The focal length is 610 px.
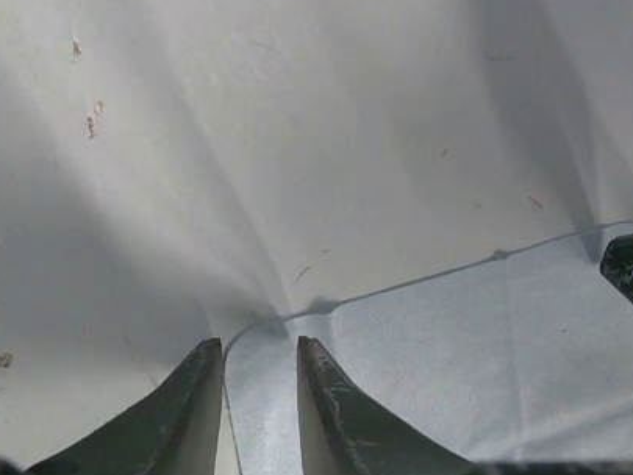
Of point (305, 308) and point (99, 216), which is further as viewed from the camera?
point (305, 308)

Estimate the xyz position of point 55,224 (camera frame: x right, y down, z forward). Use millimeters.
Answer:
(-58, -3, 130)

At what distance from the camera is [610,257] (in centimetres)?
18.2

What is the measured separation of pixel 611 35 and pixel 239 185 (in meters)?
0.11

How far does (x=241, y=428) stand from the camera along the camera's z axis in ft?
0.51

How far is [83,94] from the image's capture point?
12.7 centimetres

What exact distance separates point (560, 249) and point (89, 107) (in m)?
0.13

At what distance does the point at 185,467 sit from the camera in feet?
0.28

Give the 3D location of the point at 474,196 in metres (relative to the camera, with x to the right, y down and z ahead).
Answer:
(0.042, -0.011, 0.168)

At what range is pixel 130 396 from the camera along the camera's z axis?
0.14m

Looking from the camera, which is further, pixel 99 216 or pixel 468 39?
pixel 468 39

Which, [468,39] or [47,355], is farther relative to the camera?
[468,39]

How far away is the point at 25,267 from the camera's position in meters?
0.13

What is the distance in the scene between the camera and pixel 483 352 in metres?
0.18

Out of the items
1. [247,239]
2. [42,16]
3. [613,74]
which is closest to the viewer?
[42,16]

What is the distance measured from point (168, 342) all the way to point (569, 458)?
0.14 meters

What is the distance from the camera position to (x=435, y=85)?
0.516 feet

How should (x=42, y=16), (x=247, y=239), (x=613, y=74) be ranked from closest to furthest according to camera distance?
(x=42, y=16), (x=247, y=239), (x=613, y=74)

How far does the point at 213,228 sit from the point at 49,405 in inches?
2.24

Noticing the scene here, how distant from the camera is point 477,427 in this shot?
184mm

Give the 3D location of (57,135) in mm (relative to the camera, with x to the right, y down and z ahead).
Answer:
(-55, -22, 127)

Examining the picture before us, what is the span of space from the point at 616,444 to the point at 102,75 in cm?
19.3

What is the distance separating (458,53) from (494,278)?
0.06 m
